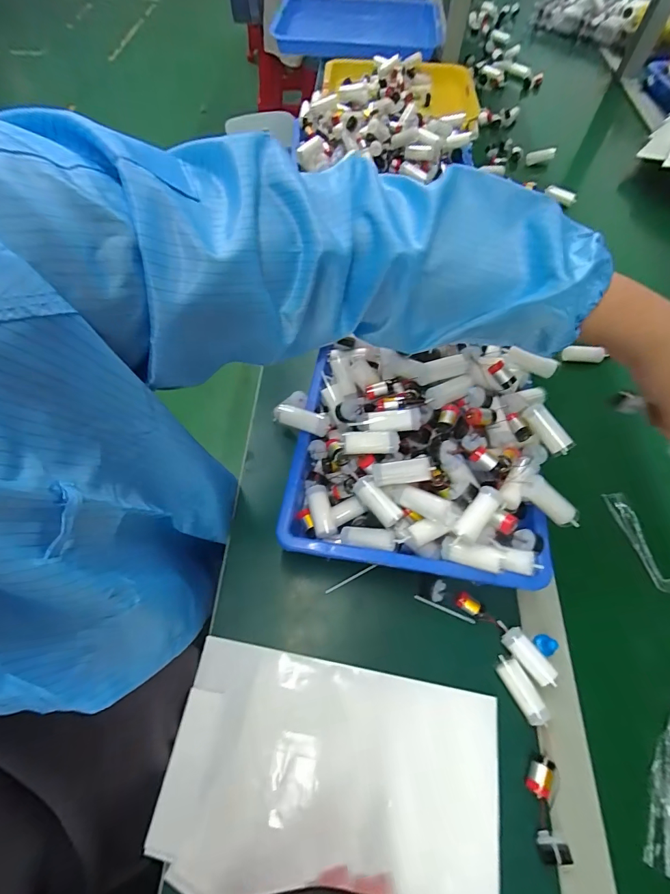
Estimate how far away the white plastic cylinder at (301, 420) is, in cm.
39.7
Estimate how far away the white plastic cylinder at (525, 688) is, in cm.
34.4
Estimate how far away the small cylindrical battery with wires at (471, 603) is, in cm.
37.9
